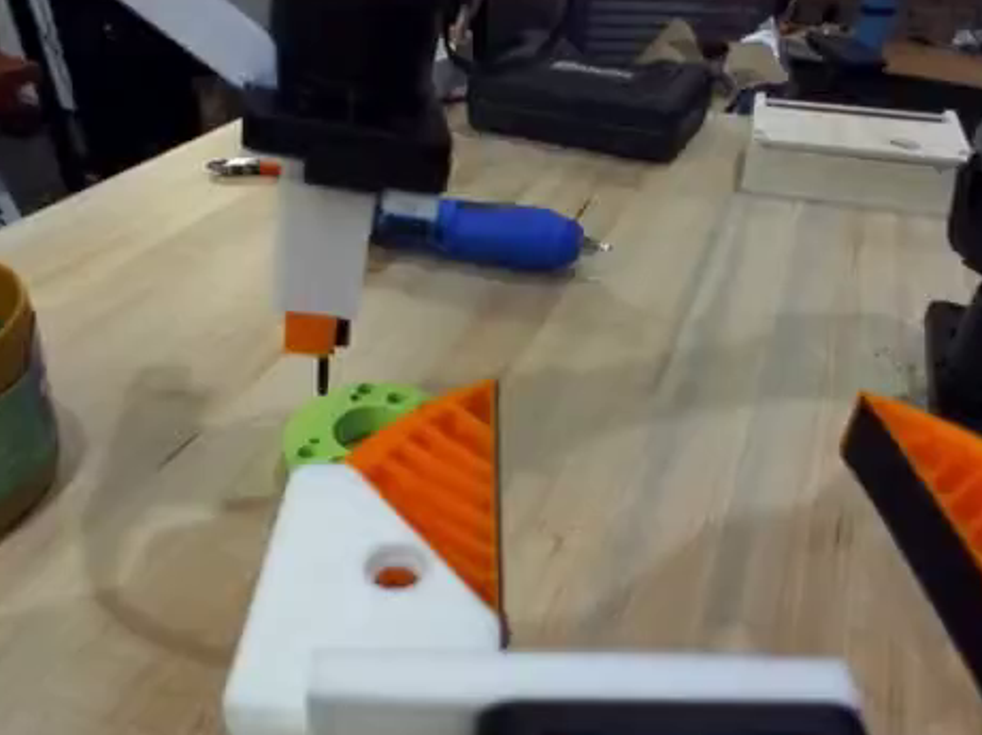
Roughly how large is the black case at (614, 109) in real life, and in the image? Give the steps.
True size ≈ 24.6 cm
Edge pixels: (469, 103), (703, 113)
Apparent size = √((703 − 469)² + (113 − 103)²) = 234 px
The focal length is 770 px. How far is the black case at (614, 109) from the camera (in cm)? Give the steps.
Depth = focal length × true size ÷ apparent size = 770 × 24.6 ÷ 234 = 80.9 cm
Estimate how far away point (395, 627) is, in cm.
12.3
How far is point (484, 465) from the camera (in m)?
0.165
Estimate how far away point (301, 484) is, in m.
0.148
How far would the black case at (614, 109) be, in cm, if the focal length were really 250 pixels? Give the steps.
Depth = focal length × true size ÷ apparent size = 250 × 24.6 ÷ 234 = 26.3 cm
